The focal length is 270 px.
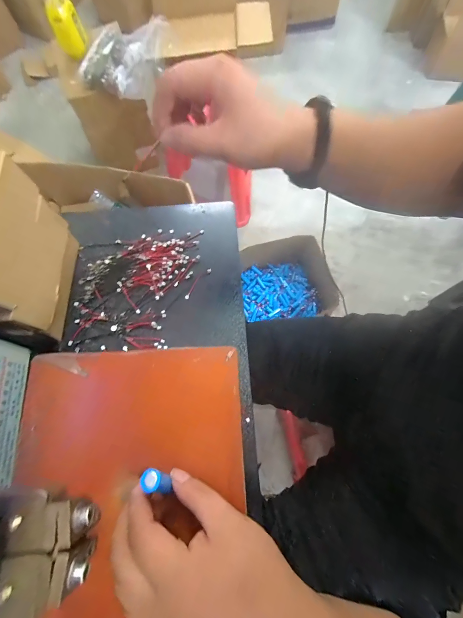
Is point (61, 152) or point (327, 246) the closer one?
point (327, 246)

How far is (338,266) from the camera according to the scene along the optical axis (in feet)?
3.915

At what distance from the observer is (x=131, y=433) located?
237 mm

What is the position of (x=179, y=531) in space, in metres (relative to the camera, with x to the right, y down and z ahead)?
(-0.036, 0.154, 0.176)

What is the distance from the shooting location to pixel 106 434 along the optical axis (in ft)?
0.771

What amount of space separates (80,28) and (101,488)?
1467mm

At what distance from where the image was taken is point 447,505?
38.0 centimetres

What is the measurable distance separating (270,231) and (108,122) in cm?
77.5

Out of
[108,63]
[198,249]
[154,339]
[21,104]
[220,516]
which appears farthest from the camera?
[21,104]

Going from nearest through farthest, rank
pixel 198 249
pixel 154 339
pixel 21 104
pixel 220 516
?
pixel 220 516 → pixel 154 339 → pixel 198 249 → pixel 21 104

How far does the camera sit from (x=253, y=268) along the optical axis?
3.498 feet

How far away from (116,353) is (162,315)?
5.31 inches

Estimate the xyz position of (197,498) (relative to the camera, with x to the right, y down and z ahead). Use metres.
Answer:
(-0.025, 0.141, 0.192)

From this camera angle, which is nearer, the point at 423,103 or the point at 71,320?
the point at 71,320

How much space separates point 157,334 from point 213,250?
0.518 ft

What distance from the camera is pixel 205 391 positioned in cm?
25.6

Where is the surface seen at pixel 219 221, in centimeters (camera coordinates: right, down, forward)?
(-1.9, -13.6, 45.3)

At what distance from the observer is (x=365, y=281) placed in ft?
3.857

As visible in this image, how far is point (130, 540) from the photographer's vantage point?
0.171m

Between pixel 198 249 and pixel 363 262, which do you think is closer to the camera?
pixel 198 249

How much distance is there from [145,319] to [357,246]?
1.045 meters

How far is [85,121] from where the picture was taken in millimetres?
1128

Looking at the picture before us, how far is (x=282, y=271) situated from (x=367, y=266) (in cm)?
39.7
